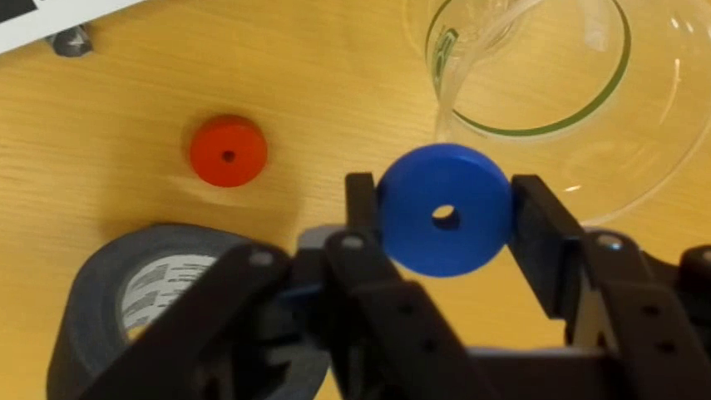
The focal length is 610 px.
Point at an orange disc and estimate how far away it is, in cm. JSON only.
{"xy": [229, 150], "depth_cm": 29.5}
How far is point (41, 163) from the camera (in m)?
0.295
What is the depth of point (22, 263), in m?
0.322
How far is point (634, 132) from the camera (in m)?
0.328
